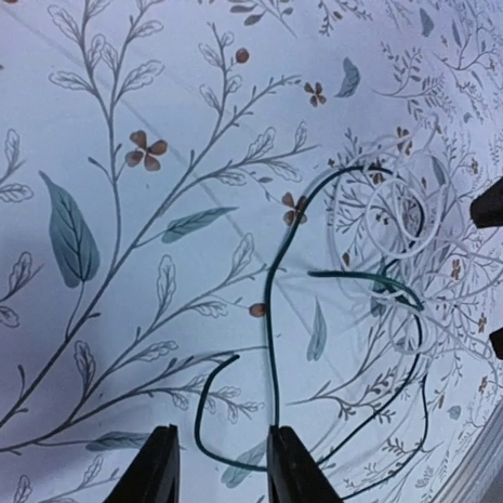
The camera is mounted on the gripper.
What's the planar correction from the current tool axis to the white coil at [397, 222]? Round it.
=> 4 inches right / 1 inch up
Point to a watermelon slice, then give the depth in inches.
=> not in frame
